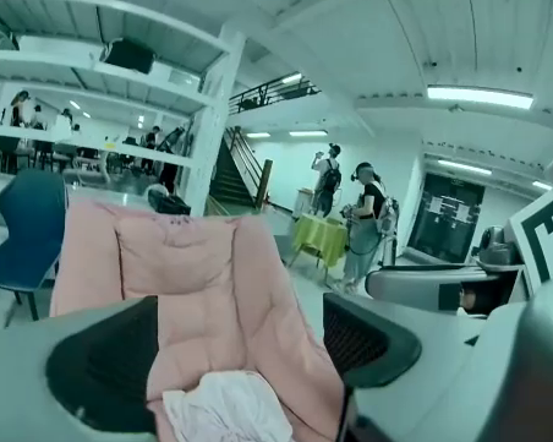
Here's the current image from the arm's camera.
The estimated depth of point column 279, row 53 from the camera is 68.5 inches.
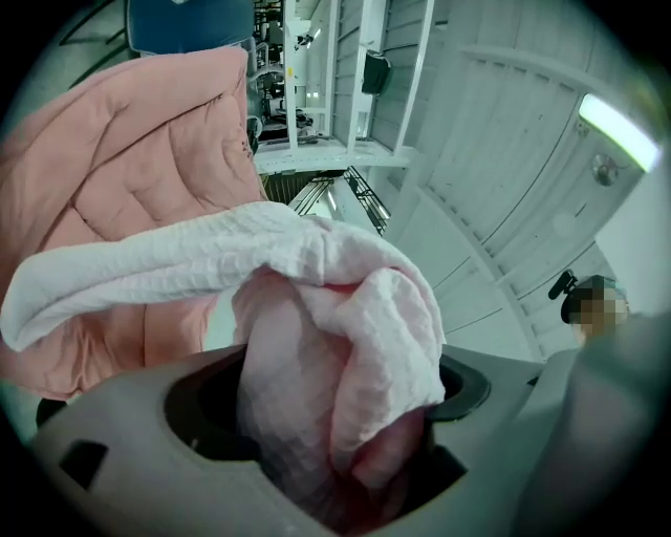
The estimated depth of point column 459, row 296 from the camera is 73.0 inches.
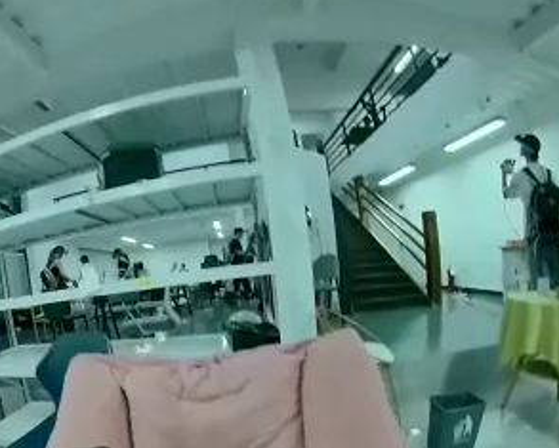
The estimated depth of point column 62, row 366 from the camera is 36.1 inches.
